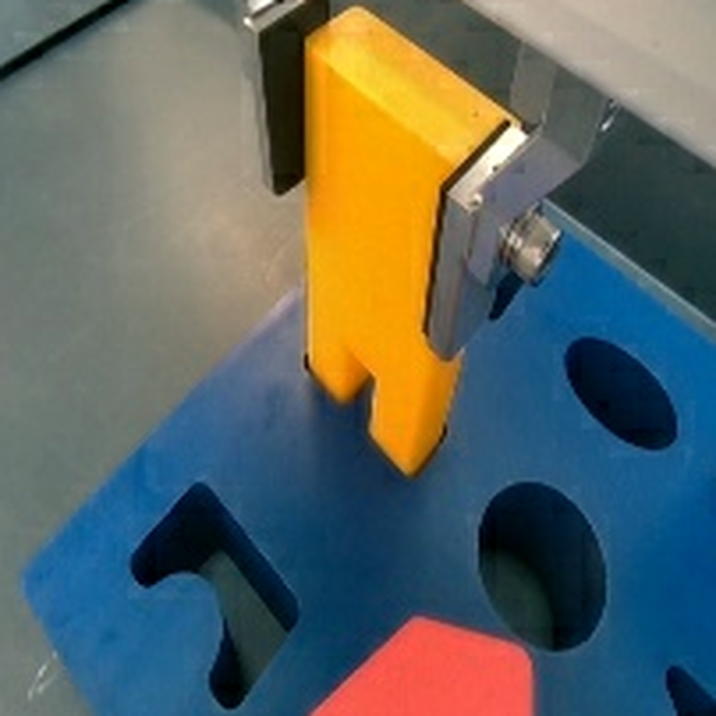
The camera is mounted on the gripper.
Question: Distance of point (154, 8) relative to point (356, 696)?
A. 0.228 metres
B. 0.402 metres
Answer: B

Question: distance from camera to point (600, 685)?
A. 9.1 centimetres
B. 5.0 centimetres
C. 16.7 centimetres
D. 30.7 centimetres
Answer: C

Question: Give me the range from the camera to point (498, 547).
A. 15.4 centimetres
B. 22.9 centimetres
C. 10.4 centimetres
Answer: B

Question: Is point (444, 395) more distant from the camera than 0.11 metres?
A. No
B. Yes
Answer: B

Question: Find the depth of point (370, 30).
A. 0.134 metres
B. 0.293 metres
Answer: A

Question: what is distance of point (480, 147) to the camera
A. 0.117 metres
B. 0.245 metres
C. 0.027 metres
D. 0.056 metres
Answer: A

